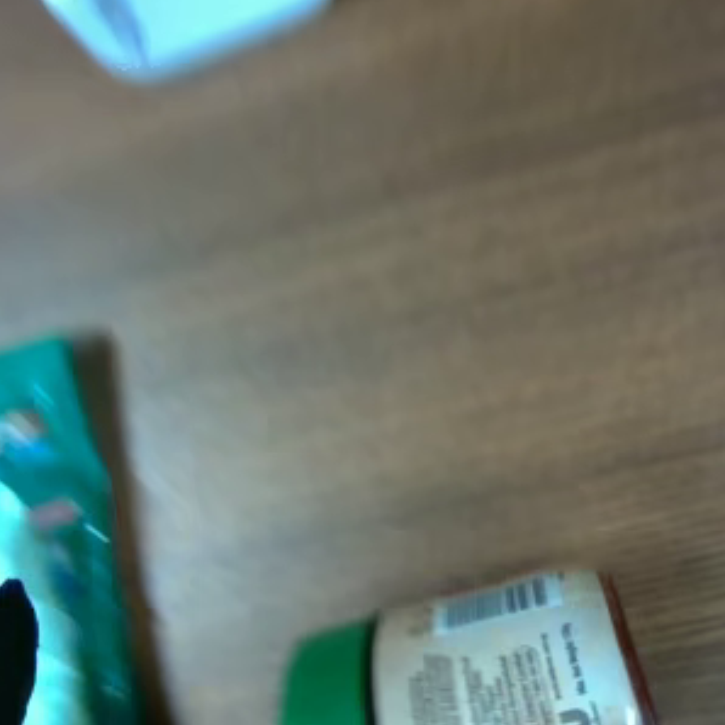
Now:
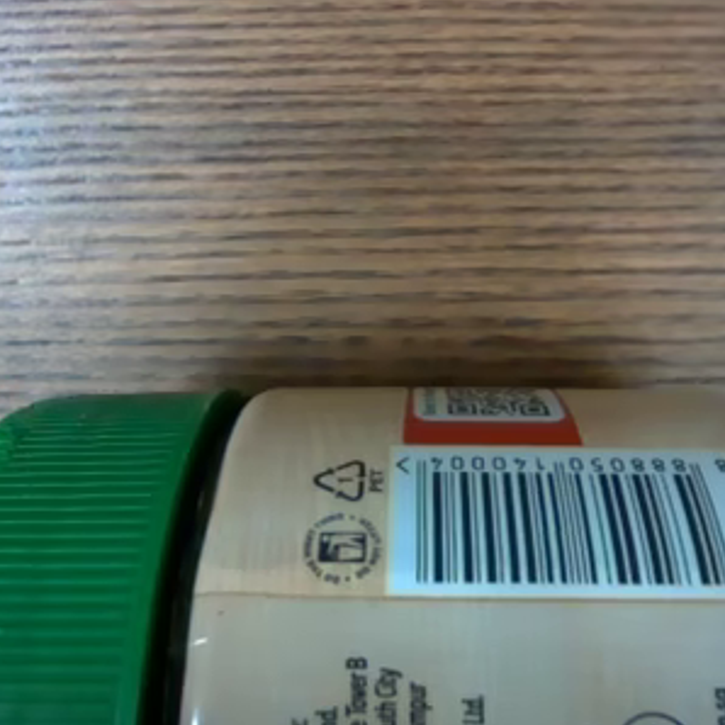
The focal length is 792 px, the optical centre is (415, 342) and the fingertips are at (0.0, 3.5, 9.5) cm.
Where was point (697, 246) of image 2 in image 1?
[601, 518]
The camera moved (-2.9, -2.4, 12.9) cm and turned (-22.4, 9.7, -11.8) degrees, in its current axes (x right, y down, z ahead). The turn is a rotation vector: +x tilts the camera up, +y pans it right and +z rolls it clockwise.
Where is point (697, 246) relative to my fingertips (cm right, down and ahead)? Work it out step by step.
Same point in image 1: (601, 518)
Lens distortion: small
With the camera's turn undone = (601, 518) rotated by (22.4, -9.7, 11.8) degrees = (455, 225)
Disparity in x = 455 − 697 = -242 px
Pixels from centre = 455 − 415 = 40 px
Depth = (focal length × move right − pixels from centre × move ahead) / disparity = (792 × (-2.9) − 40 × 12.9) / (-242) = (-2296.8 − 516) / (-242) = -2812.8 / (-242) = 11.6 cm
Right of the camera = (x − centre x) × depth / focal length = (697 − 415) × 11.6 / 792 = 4.1 cm
Down from the camera = (y − centre y) × depth / focal length = (246 − 342) × 11.6 / 792 = -1.4 cm
Offset = (right, down, depth) − fingertips = (4.1, -1.4, 11.6) − (0.0, 3.5, 9.5) = (4.1, -4.9, 2.1) cm
Between the fingers? no
